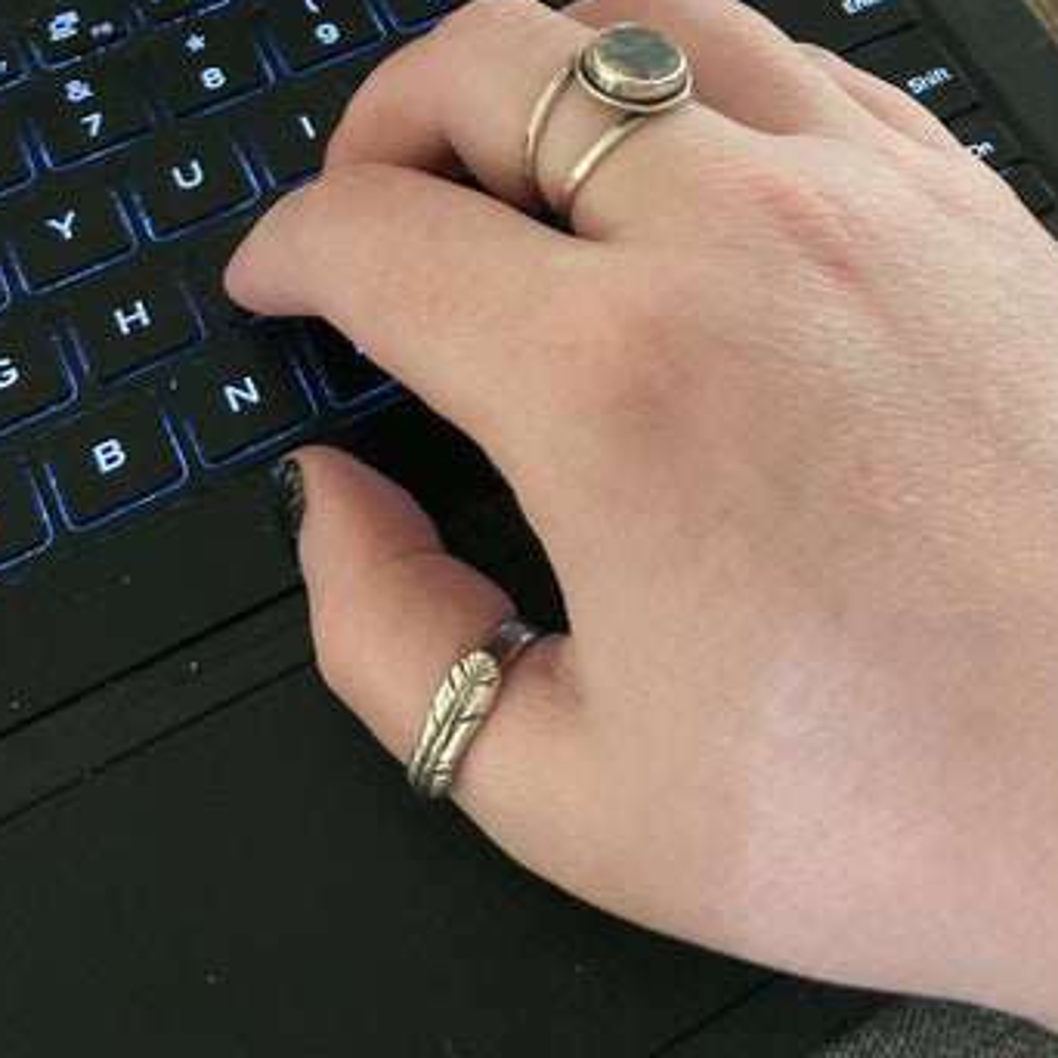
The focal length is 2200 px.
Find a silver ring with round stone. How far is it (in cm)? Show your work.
Location: (617, 85)
Edges: (527, 190), (663, 38)
Size in the image = √((663 − 527)² + (190 − 38)²) = 204 px
Physical size ≈ 2.5 cm
Depth = focal length × physical size / size in the image = 2200 × 2.5 / 204 = 27.0 cm
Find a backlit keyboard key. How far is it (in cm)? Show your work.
Location: (839, 4)
Edges: (753, 4), (911, 4)
Size in the image = 911 − 753 = 158 px
Physical size ≈ 2.3 cm
Depth = focal length × physical size / size in the image = 2200 × 2.3 / 158 = 32.0 cm
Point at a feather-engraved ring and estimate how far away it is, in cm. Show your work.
Location: (465, 706)
Edges: (416, 790), (515, 620)
Size in the image = √((515 − 416)² + (790 − 620)²) = 197 px
Physical size ≈ 2.3 cm
Depth = focal length × physical size / size in the image = 2200 × 2.3 / 197 = 25.7 cm
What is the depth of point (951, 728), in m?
0.240
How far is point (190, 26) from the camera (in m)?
0.319
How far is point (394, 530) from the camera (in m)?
0.270
